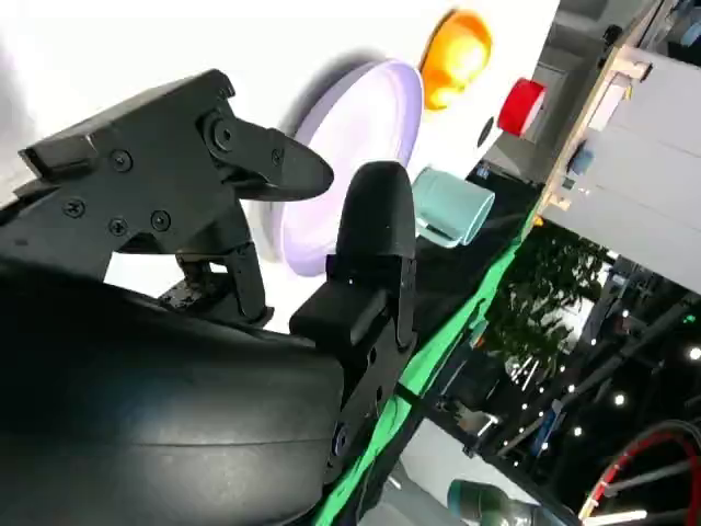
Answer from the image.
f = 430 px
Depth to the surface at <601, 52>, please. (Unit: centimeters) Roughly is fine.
189 cm.
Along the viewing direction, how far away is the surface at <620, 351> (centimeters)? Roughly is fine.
389 cm.
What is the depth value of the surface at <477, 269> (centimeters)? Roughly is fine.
107 cm.
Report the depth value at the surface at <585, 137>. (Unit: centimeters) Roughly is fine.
212 cm.
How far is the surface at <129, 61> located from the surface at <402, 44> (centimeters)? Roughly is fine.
25 cm.
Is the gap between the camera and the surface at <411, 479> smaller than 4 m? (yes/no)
Yes.
